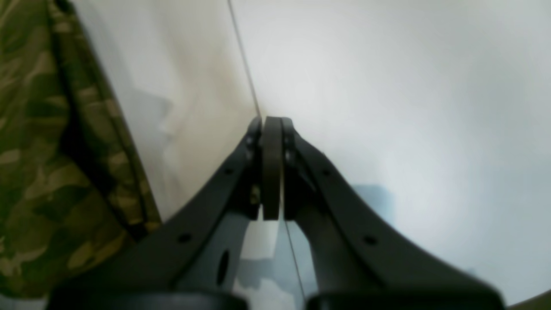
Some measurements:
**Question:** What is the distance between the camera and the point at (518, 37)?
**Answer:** It's 128 mm away.

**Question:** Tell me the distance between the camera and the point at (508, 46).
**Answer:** Looks like 130 mm.

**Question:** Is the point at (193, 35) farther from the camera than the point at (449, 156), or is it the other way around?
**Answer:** That would be the point at (193, 35).

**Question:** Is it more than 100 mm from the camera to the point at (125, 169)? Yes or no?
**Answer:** yes

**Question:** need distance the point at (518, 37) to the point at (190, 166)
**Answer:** My estimate is 218 mm.

